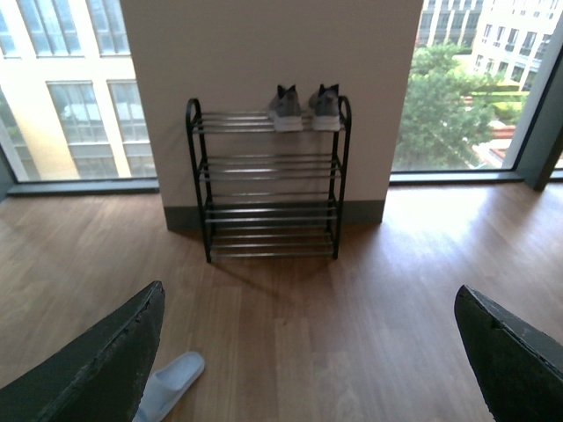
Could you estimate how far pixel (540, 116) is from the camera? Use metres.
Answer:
Approximately 1.59 metres.
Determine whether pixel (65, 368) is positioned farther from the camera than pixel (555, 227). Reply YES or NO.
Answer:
NO.
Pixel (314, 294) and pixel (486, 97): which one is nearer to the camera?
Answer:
Pixel (314, 294).
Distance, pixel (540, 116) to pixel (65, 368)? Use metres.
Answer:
Approximately 2.02 metres.
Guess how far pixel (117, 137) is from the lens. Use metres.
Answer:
Approximately 1.62 metres.
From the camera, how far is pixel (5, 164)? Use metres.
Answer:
Approximately 1.62 metres.
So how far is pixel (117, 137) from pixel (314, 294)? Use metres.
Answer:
Approximately 1.18 metres.
